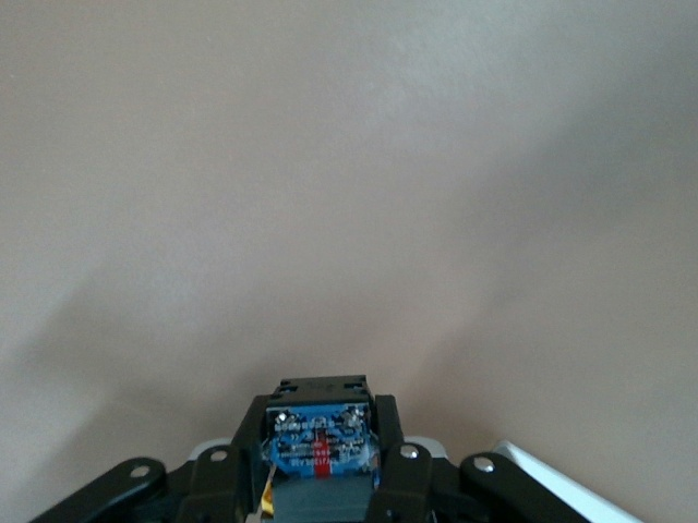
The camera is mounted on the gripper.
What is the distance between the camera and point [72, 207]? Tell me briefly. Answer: 13.6in, roughly.
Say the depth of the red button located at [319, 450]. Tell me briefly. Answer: Around 5.3in.
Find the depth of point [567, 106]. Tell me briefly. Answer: Looks like 12.5in.
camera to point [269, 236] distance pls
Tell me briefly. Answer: Around 13.6in.
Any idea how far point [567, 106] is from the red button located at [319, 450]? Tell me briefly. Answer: Straight line: 12.2in.
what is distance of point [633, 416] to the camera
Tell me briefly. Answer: Roughly 14.0in.
